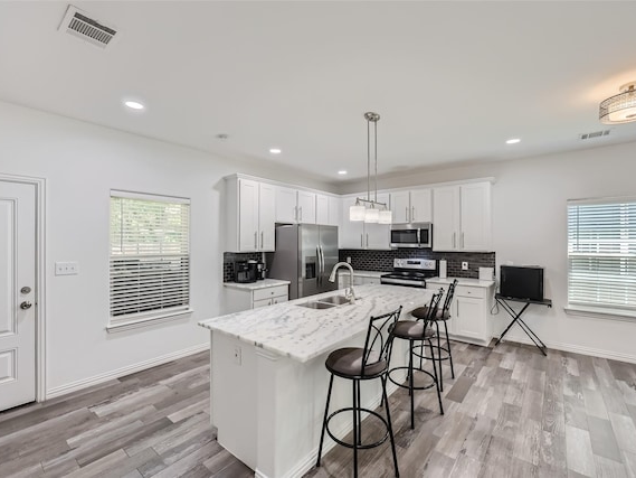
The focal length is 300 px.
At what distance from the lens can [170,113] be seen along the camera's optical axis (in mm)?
2946

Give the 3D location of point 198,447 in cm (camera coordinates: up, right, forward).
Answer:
(-151, -87, 223)

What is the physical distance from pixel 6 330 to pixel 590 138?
6.34m

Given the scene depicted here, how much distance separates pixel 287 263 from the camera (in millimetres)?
4646

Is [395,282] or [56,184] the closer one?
[56,184]

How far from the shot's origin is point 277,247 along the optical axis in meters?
4.80

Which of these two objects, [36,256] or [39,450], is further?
[36,256]

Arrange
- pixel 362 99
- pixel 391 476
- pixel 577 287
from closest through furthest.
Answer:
1. pixel 391 476
2. pixel 362 99
3. pixel 577 287

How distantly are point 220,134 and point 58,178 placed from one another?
5.30 ft

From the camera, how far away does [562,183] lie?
4045 mm

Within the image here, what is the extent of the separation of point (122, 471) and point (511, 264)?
15.8 feet

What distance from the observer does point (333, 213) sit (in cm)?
582

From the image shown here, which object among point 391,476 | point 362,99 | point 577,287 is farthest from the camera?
point 577,287

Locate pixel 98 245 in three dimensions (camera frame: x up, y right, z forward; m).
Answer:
(-0.07, -2.31, 3.26)

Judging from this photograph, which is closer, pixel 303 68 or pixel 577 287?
pixel 303 68

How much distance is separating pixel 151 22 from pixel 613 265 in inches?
212

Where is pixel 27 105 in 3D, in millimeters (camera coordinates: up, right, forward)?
(1199, -2613, 2795)

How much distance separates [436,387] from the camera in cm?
286

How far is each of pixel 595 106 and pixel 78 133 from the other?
16.2ft

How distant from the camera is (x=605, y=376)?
325 centimetres

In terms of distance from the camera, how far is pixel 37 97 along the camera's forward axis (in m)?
2.65

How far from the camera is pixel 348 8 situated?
1.59 metres

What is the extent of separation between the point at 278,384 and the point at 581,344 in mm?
4337
